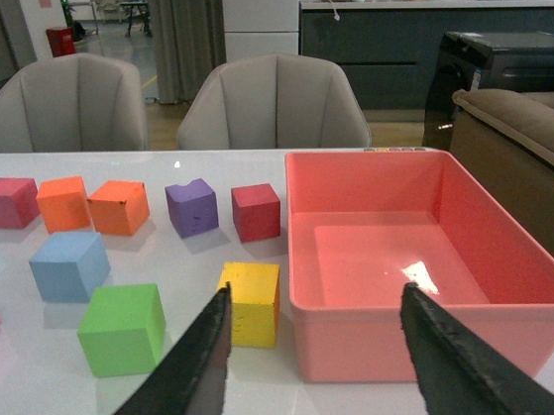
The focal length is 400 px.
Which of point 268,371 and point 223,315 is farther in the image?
point 268,371

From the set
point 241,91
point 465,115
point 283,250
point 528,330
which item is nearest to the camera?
point 528,330

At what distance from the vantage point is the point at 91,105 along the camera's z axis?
40.24 inches

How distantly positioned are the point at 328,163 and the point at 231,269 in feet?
0.83

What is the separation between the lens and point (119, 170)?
30.84 inches

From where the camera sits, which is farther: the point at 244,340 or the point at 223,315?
the point at 244,340

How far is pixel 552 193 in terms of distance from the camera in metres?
1.08

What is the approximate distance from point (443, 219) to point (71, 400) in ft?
1.70

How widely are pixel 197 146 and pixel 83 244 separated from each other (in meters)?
0.53

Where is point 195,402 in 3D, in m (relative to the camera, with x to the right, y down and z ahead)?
(-0.014, 0.033, 0.066)

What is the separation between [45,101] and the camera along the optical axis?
3.368ft

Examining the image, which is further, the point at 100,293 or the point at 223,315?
the point at 100,293

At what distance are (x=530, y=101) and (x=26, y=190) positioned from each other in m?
1.45

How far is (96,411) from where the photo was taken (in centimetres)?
34.9

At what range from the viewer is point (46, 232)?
593 millimetres

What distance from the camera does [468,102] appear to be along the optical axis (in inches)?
58.94

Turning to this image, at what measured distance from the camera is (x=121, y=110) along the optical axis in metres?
0.99

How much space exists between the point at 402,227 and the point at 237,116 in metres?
0.58

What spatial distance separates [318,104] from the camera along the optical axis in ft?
3.33

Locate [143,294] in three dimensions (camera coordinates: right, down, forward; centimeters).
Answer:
(-13.2, 8.6, 38.5)

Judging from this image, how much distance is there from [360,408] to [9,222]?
0.57m

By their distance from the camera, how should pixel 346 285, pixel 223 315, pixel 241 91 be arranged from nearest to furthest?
pixel 223 315 → pixel 346 285 → pixel 241 91

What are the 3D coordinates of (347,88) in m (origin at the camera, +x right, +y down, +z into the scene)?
(0.177, -0.300, 0.996)
